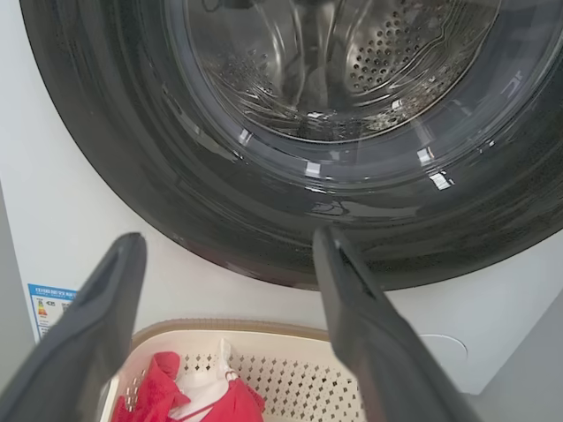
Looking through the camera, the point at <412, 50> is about 35.5 cm away.
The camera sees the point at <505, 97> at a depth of 34.7 cm.
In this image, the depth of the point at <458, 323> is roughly 50.6 cm.
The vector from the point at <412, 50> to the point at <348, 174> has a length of 11.7 cm.
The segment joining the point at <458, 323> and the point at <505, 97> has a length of 26.3 cm.
